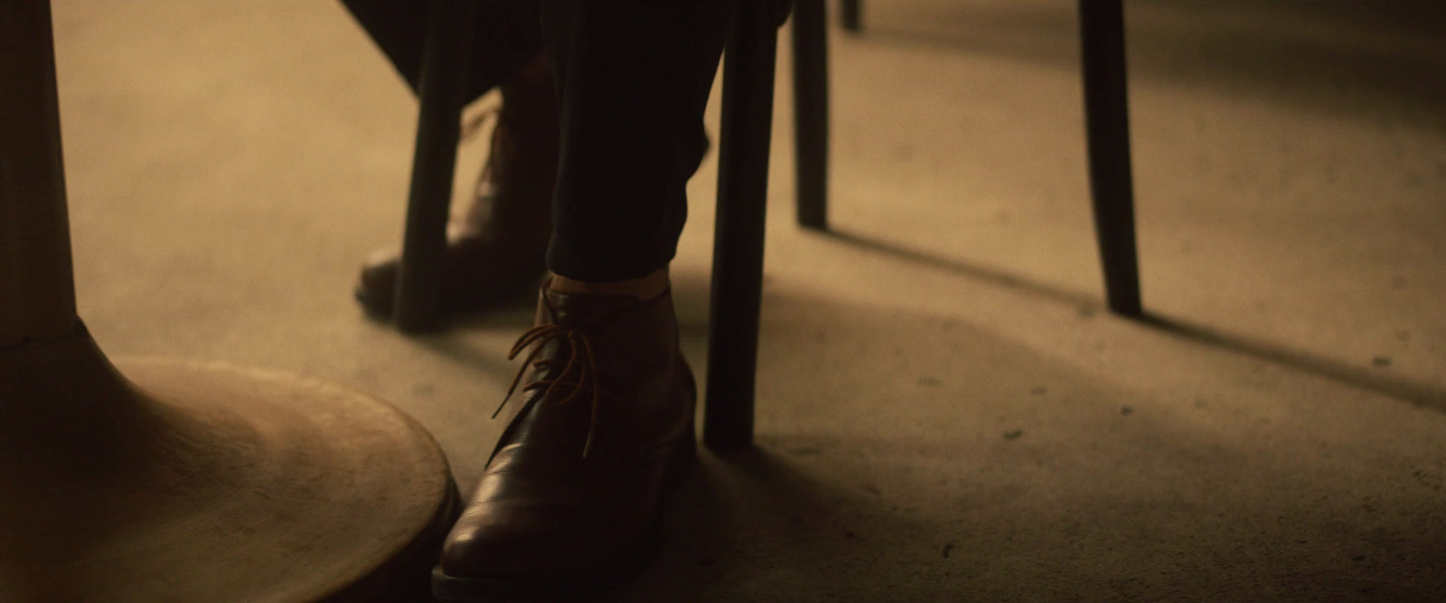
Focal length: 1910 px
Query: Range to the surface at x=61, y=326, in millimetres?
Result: about 1341 mm
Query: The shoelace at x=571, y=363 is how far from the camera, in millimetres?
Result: about 1379 mm
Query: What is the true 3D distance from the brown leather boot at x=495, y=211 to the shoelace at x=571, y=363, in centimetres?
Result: about 49.0 cm
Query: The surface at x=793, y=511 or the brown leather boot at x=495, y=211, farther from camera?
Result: the brown leather boot at x=495, y=211
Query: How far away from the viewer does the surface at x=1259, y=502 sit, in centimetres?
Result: about 147.3 cm
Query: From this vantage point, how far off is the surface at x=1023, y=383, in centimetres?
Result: about 169.1 cm
